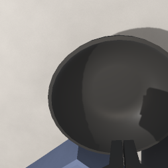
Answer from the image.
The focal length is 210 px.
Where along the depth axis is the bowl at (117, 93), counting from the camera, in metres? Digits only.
0.204
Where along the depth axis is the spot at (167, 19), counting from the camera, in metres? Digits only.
0.169
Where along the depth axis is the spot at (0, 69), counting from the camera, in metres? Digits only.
0.207
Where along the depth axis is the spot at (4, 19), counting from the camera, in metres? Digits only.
0.182
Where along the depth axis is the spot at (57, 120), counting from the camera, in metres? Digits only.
0.186
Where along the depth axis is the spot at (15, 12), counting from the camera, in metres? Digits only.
0.178
